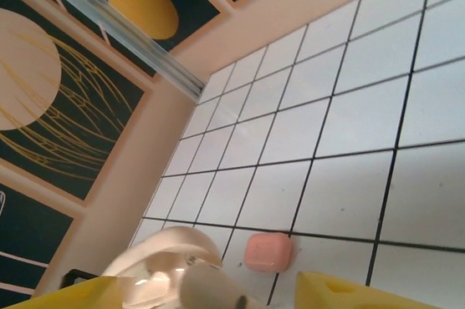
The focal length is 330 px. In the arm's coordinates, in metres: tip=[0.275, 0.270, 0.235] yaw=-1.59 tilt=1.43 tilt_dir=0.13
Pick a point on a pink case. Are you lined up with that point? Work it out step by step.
Pink case: pixel (268, 250)
Going straight down, the gripper lands: below the image
Error right in the image ≈ -0.105 m
Error up in the image ≈ 0.180 m
Image right, in the arm's axes = (cos(yaw), sin(yaw)) = (cos(-1.59), sin(-1.59)) = (-0.019, -1.000)
Image up, in the arm's axes = (-sin(yaw), cos(yaw)) = (1.000, -0.019)
Move = error right × image right + error up × image up = -0.105 × (-0.019, -1.000) + 0.180 × (1.000, -0.019) = (0.182, 0.102) m
Goal = tip + move = (0.275, 0.270) + (0.182, 0.102) = (0.457, 0.372) m
Length of the move = √(0.182² + 0.102²) = 0.209 m
Lined up (within 0.02 m)? 0.209 ≥ 0.02, so no
